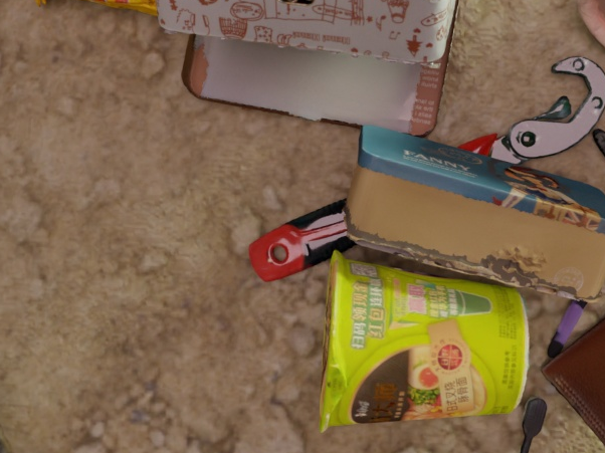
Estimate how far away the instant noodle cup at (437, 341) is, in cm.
58.3
